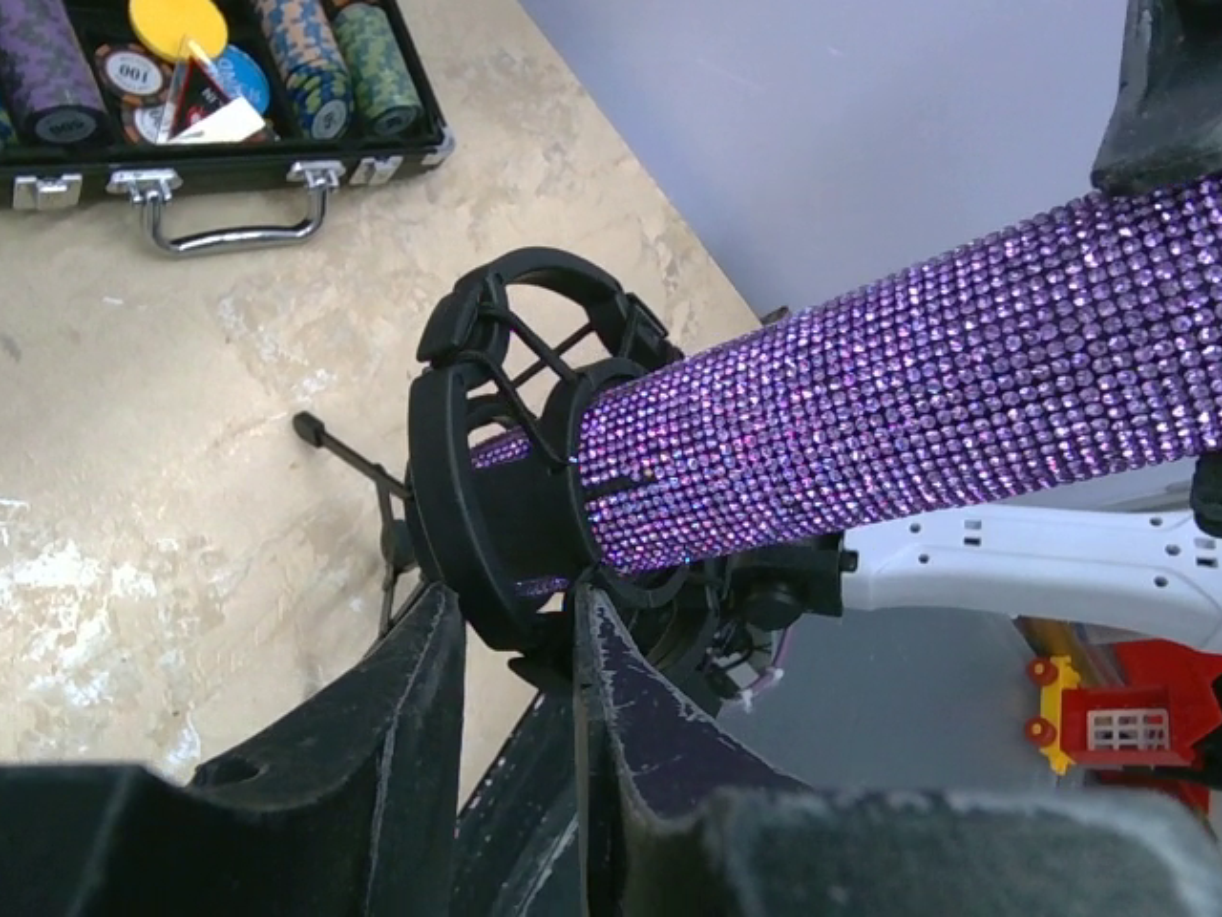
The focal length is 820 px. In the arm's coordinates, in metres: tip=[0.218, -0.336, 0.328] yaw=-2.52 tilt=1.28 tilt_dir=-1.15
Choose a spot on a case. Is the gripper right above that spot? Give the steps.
Case: pixel (31, 176)
Spot straight below the gripper: (491, 609)
Offset right in the image ≈ -0.109 m
Offset up in the image ≈ 0.229 m
Image right, in the arm's axes = (cos(yaw), sin(yaw)) = (cos(-2.52), sin(-2.52)) = (-0.813, -0.582)
Image up, in the arm's axes = (-sin(yaw), cos(yaw)) = (0.582, -0.813)
Move = offset right × image right + offset up × image up = -0.109 × (-0.813, -0.582) + 0.229 × (0.582, -0.813) = (0.222, -0.123) m
Target = tip + move = (0.218, -0.336) + (0.222, -0.123) = (0.440, -0.459) m
Length of the move = √(0.222² + (-0.123)²) = 0.254 m
Lined up (within 0.02 m)? 0.254 ≥ 0.02, so no
